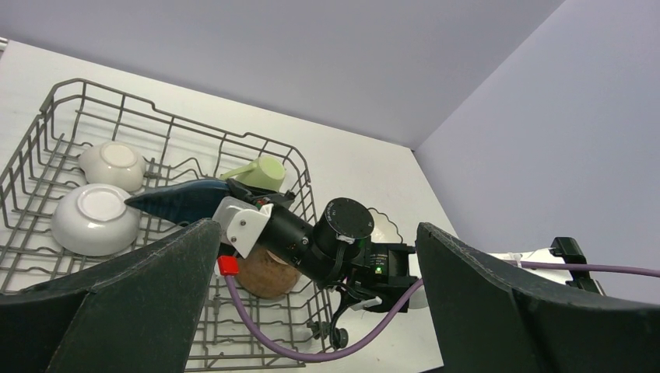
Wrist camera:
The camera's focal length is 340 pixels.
Q: The plain white bowl at (95,223), left or right of the fingertips, and how much, in cm?
A: Left: 31.2 centimetres.
Q: Is the gap between the fingertips and the brown bowl at (268,277) smaller than 20 centimetres? True or false?
A: False.
Q: How deep is the plain white bowl at (95,223) relative to the fingertips, in the gripper's pointing direction, in cm?
A: 16.7 centimetres.
